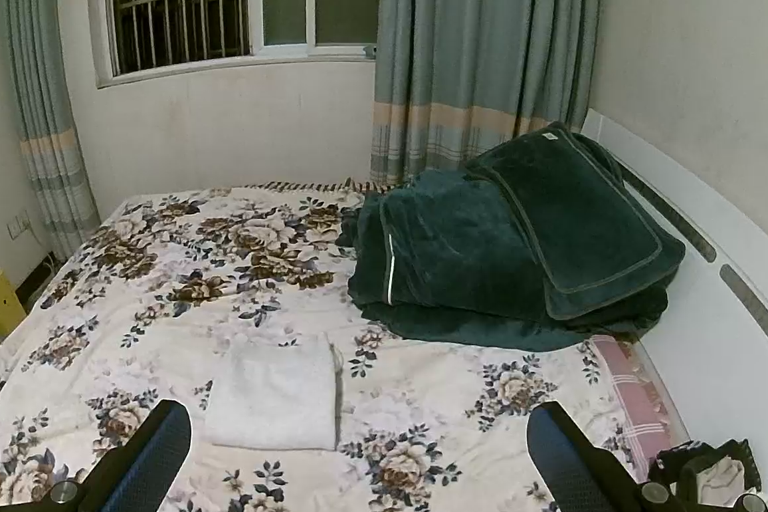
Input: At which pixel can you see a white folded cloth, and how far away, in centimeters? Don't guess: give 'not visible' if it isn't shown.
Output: (276,397), 80 centimetres
